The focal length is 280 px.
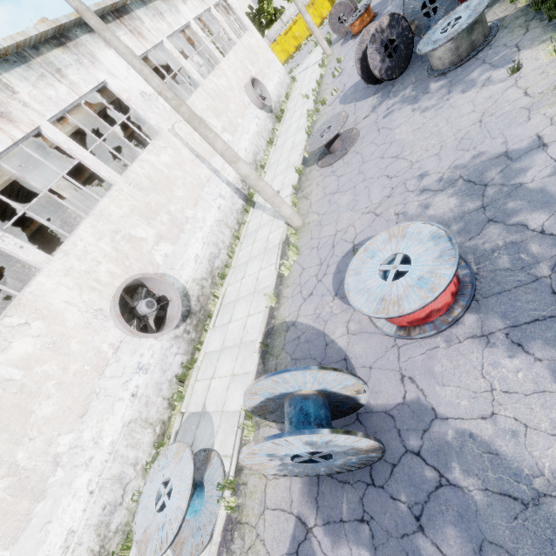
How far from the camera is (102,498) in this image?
24.1 feet

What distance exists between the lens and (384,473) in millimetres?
4246

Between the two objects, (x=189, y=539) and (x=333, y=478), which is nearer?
(x=333, y=478)

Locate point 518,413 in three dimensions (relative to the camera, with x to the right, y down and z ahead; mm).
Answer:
(3100, 1744, 3588)

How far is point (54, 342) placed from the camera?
7625 mm

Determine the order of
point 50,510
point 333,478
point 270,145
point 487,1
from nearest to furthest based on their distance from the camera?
point 333,478 < point 50,510 < point 487,1 < point 270,145

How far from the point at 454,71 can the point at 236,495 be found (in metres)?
13.1

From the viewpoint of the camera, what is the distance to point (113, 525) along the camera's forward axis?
24.1ft

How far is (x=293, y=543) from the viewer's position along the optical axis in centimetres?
460

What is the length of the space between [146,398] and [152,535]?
150 inches

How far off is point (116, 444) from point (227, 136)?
15541mm

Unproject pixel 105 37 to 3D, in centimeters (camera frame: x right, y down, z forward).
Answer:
(-414, -577, 668)

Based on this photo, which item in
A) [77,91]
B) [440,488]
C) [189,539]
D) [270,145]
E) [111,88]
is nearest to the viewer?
[440,488]

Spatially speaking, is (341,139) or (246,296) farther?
(341,139)

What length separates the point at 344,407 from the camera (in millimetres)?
4906

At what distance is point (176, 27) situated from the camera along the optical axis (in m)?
16.0

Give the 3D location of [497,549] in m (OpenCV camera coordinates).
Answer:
(2.45, 3.03, 3.12)

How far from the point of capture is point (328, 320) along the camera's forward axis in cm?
677

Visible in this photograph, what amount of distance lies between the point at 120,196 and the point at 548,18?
1354cm

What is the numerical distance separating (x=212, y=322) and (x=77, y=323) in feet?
13.9

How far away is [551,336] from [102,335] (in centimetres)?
1026

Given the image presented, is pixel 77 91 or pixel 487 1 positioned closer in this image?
pixel 487 1

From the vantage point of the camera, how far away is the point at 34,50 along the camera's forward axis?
383 inches
